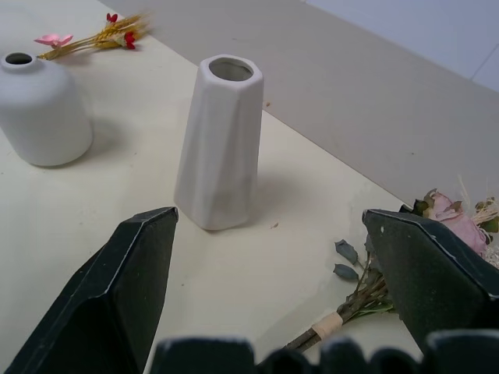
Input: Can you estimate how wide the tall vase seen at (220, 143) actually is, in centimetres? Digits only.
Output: 5.7
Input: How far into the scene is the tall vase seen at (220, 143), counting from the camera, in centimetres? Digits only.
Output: 21.9
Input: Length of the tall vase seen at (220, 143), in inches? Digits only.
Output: 5.6
